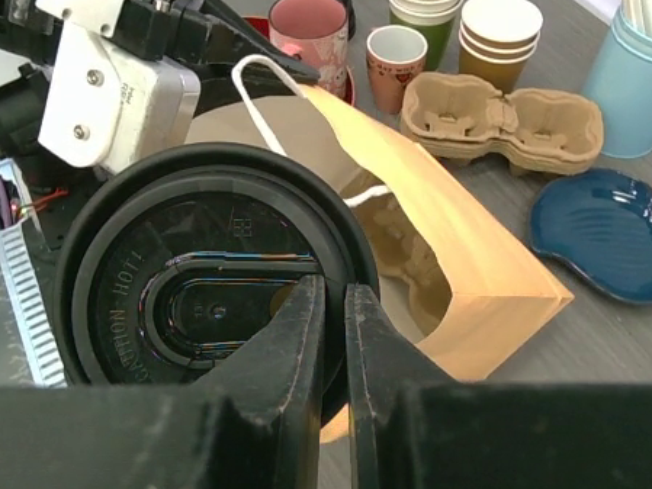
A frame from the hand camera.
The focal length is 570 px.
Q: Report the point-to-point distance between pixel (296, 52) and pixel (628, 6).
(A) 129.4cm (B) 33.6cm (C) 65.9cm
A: B
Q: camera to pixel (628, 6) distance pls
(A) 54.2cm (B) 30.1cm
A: A
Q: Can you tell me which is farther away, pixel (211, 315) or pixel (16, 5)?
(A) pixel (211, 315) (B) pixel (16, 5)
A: B
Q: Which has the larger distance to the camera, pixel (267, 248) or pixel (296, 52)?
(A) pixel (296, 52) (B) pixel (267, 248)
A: A
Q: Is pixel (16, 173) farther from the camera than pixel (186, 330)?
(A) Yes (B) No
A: A
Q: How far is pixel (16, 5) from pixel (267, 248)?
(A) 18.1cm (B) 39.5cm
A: A
